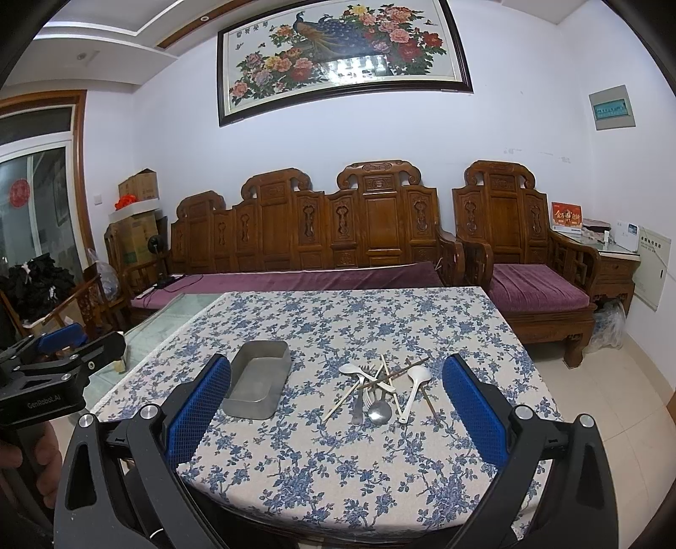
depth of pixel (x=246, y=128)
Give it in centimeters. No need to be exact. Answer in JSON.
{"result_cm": 157}
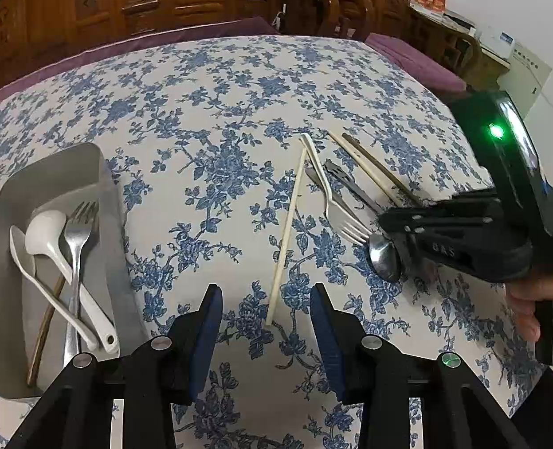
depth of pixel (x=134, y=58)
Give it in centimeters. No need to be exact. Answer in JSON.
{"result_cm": 43}
